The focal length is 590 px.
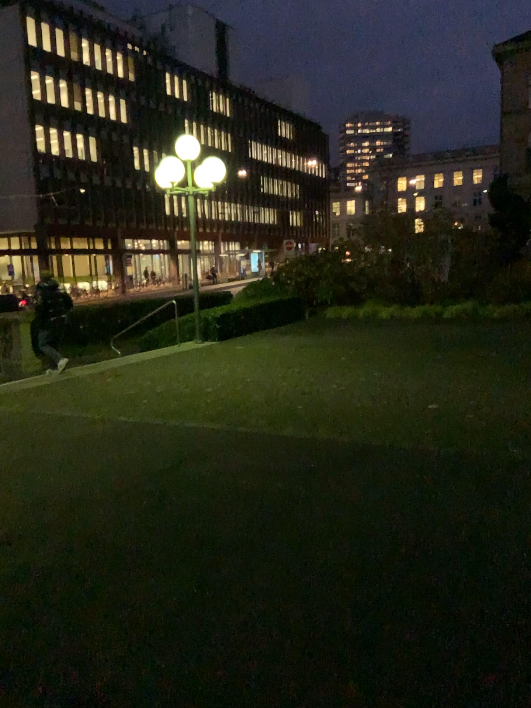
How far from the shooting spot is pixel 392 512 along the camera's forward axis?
3.69 metres

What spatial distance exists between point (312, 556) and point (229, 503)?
0.90m

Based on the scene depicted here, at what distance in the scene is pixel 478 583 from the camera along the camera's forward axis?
9.37 ft

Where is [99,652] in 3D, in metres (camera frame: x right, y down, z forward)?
(-0.69, 1.28, 2.47)

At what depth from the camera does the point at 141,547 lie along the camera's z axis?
3373mm

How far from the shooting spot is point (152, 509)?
154 inches

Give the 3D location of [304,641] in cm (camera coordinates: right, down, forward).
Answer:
(17, 124, 248)

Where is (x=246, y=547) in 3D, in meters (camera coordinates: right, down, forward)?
(-0.10, 1.13, 3.31)

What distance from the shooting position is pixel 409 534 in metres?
3.39

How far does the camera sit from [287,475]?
4398 millimetres

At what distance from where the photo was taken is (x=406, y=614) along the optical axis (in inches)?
104

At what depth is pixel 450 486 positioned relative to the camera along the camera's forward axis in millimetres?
4008

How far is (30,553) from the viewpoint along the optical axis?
134 inches

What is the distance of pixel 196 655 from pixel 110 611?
1.84 feet
